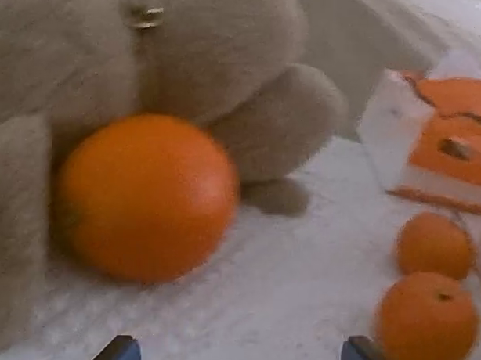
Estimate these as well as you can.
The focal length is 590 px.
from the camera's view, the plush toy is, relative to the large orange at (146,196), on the left.
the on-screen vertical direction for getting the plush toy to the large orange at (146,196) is down
